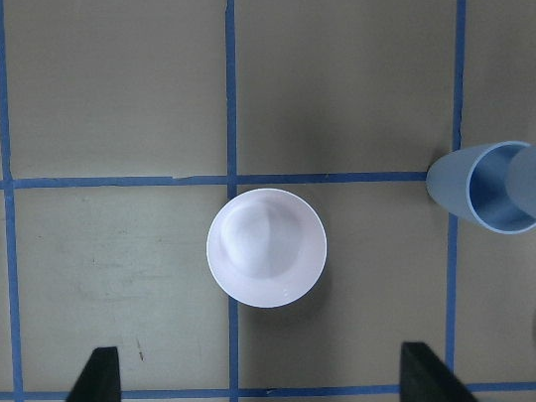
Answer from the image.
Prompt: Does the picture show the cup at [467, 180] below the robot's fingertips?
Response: no

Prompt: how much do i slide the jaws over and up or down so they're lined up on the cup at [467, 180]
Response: right by 19.4 centimeters / up by 3.9 centimeters

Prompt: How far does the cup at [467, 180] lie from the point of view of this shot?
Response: ~39.0 centimeters

